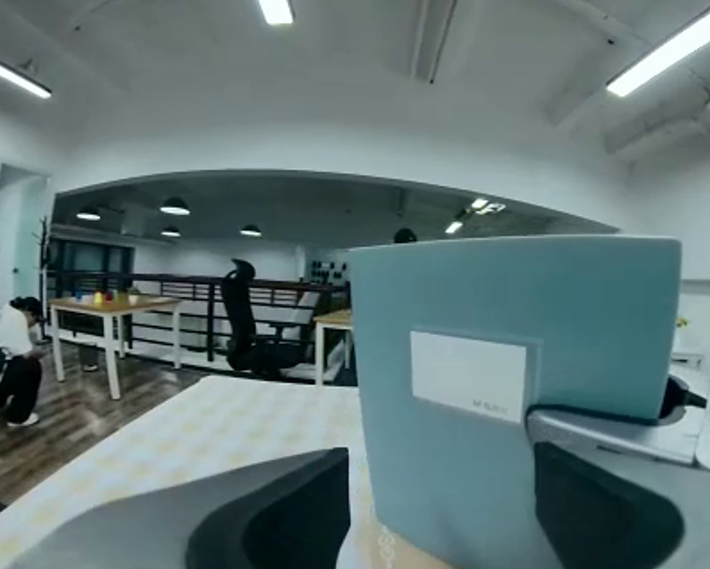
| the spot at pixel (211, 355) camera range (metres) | 2.92 |
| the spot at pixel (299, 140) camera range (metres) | 2.71 |
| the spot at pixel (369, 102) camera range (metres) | 2.63 |
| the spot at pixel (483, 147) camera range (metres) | 2.48 |
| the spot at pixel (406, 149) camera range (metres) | 2.59 |
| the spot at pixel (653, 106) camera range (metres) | 1.42 |
